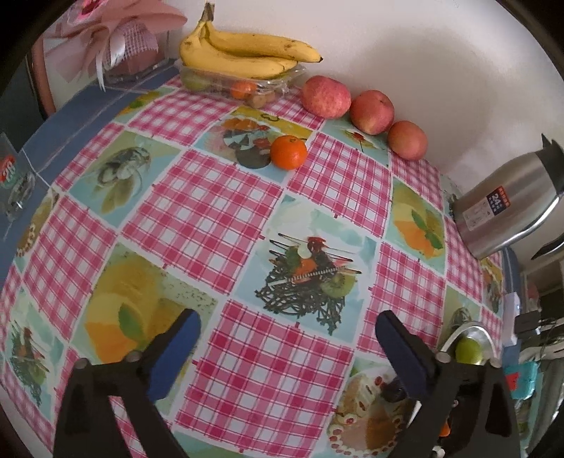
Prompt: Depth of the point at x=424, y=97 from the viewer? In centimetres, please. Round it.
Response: 24 cm

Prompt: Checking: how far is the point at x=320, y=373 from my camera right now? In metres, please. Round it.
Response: 0.16 m

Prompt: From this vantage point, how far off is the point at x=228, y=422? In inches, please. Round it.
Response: 5 in

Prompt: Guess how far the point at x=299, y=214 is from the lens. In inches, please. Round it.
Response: 8 in

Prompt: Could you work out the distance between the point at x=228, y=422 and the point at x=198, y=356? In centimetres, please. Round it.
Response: 6 cm

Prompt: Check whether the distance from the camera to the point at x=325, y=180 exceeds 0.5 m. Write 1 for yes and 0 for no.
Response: 0

